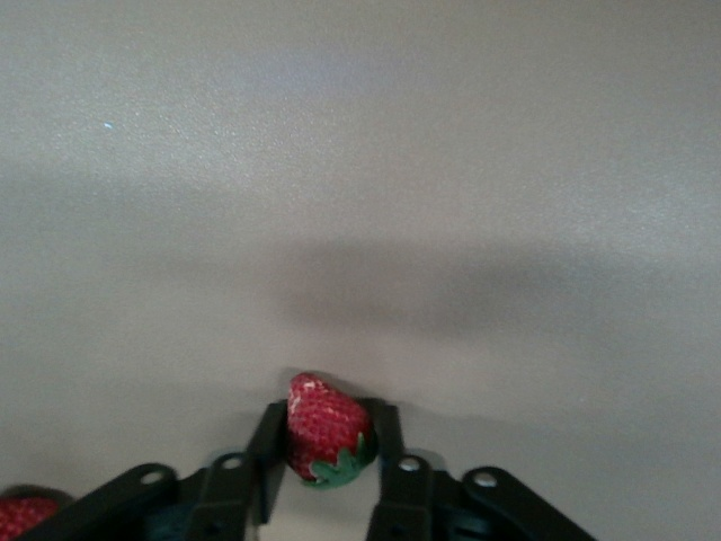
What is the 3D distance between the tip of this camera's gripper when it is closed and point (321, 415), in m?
0.027

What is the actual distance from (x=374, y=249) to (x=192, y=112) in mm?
74

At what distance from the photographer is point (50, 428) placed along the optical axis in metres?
0.155

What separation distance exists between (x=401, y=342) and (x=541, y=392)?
0.053m

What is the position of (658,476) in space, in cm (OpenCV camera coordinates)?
(10.8, 7.5, 15.8)

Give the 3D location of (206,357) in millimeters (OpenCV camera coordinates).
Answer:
(-55, 30, 152)

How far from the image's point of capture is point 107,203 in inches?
5.65

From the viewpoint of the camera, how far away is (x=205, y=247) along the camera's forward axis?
0.478 ft

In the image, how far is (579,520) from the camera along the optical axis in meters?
0.161

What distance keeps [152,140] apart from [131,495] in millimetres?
104

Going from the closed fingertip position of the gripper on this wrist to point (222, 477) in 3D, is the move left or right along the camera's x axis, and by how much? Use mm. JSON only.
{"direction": "left", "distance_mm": 26}

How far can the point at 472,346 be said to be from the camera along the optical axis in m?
0.151

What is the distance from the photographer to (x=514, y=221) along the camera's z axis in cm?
14.4

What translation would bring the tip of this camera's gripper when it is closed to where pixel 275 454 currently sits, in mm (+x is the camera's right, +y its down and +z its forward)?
(-16, -3, -29)

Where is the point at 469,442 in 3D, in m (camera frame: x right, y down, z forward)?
(0.038, 0.061, 0.156)

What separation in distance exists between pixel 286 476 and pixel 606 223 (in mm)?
143

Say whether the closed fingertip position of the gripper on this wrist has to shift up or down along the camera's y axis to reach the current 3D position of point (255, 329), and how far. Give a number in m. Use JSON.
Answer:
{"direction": "up", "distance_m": 0.040}

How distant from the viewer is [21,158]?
141 millimetres

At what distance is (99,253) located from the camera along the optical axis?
0.146 m

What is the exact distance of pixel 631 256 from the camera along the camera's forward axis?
146 mm

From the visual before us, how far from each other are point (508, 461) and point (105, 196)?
168 millimetres

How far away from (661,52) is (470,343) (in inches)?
4.36
